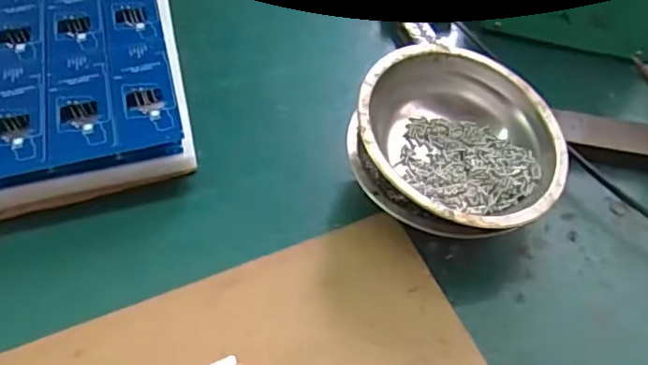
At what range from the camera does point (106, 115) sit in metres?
0.350

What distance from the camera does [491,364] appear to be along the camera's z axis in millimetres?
303

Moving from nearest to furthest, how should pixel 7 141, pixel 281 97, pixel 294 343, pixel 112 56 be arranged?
pixel 294 343 < pixel 7 141 < pixel 112 56 < pixel 281 97

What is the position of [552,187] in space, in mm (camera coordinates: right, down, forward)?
(132, 3, 324)

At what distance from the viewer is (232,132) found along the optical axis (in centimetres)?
39.9

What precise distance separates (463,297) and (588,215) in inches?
4.16

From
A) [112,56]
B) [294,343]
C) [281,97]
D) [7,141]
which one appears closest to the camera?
[294,343]

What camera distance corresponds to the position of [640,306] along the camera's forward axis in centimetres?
32.6

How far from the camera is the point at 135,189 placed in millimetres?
370

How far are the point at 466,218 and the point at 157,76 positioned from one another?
0.718 feet

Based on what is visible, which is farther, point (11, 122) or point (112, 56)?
point (112, 56)

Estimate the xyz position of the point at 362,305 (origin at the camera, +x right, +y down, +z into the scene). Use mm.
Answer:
(22, 70, 318)

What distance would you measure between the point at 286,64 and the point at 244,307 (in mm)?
206

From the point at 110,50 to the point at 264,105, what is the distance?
112mm

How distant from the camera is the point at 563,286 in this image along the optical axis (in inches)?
13.01

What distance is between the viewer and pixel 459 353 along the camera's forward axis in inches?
12.03

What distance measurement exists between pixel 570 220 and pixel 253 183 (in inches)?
8.16

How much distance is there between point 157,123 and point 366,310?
16.9 centimetres

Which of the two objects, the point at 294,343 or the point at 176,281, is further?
the point at 176,281

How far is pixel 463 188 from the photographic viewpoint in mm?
336

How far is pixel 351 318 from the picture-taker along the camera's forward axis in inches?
12.36

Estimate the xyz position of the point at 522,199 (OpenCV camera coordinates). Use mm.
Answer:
(117, 10, 333)
